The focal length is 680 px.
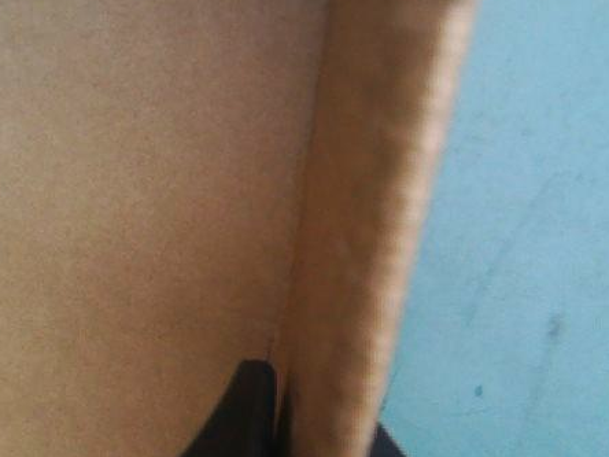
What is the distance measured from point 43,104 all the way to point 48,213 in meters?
0.026

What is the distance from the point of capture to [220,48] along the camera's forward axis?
0.502 ft

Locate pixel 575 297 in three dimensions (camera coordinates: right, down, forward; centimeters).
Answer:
(10.2, 2.6, 26.0)

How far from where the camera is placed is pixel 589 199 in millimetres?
260

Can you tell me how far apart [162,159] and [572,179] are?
0.168 metres

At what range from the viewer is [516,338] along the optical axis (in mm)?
260

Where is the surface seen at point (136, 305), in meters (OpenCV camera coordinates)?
(-0.042, 0.019, 0.168)

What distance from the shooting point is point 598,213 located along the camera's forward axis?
0.260 metres

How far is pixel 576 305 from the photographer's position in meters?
0.260

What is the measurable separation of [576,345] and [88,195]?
0.623 feet

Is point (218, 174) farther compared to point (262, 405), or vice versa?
point (218, 174)

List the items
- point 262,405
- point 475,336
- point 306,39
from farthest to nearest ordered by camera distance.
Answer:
point 475,336
point 306,39
point 262,405

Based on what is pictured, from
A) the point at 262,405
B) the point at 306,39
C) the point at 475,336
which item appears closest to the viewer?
the point at 262,405

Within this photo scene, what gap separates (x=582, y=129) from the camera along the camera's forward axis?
0.856 feet

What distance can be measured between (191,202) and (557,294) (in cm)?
15.9

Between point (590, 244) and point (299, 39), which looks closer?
point (299, 39)

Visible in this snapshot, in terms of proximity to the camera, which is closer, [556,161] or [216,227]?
[216,227]

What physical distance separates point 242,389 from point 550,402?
19.0 cm

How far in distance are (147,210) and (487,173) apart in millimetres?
146

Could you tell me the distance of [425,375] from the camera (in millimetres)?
259

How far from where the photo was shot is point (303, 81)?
156 mm

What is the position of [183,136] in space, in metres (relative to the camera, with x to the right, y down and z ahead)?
(-0.029, -0.022, 0.159)

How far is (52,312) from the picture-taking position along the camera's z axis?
0.168m
